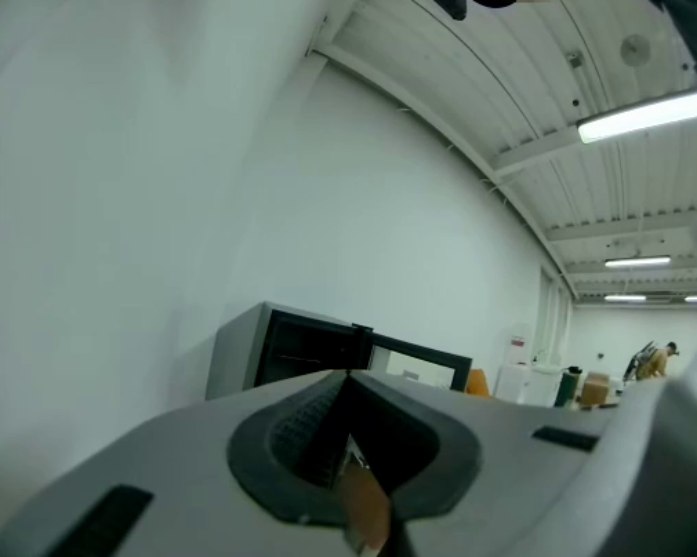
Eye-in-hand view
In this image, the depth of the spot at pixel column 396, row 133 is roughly 53.1 in.
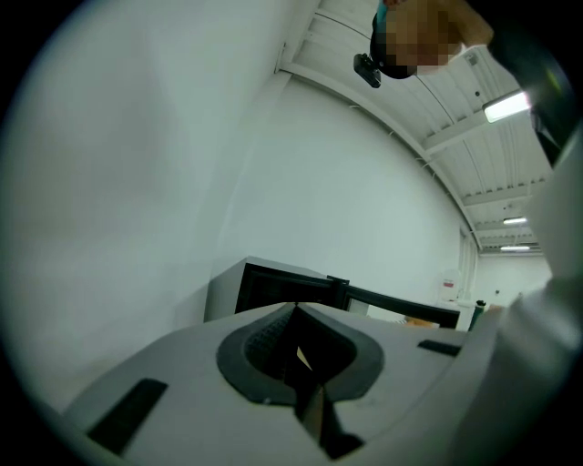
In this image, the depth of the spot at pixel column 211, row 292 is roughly 25.4 in.
